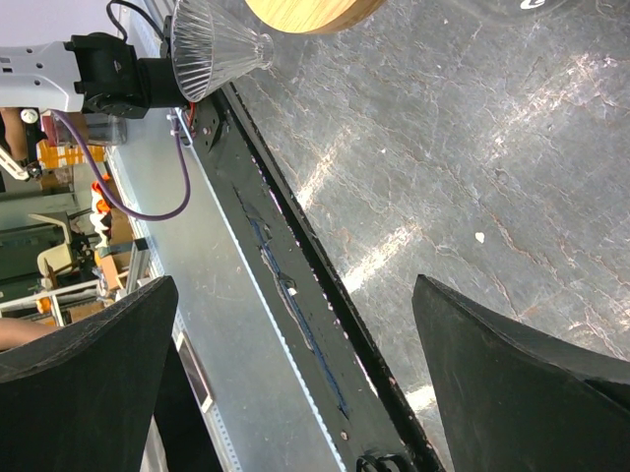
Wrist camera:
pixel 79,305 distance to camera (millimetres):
3488
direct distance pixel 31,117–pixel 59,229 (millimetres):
4639
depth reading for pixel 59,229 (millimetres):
5317
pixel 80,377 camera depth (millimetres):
82
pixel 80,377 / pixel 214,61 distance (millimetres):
391
